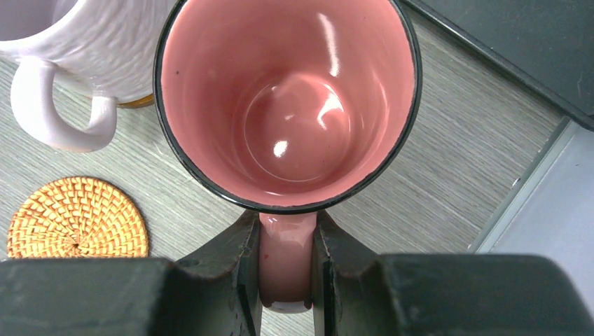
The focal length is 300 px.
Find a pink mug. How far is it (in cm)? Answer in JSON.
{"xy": [287, 76], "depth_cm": 13.6}
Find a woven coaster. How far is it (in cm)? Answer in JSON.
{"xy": [77, 220], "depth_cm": 22.8}
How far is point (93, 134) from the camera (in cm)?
18.0
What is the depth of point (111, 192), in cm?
22.8
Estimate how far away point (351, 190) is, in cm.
8.8
